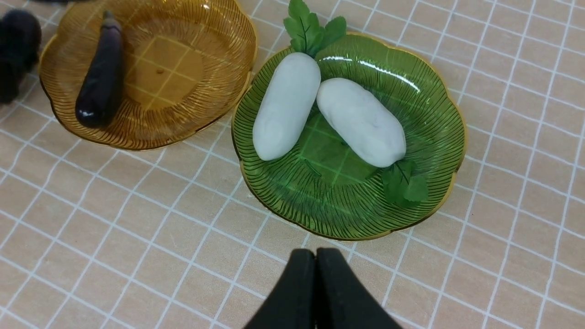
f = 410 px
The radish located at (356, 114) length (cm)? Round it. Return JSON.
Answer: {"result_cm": 12}
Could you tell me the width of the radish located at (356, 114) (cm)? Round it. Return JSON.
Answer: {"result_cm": 6}
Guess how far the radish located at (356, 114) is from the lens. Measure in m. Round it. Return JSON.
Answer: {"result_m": 0.44}
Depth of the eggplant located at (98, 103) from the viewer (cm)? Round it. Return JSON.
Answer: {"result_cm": 46}
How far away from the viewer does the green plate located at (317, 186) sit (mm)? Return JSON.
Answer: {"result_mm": 468}
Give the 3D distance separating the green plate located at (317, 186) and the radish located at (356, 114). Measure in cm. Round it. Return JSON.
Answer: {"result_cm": 9}
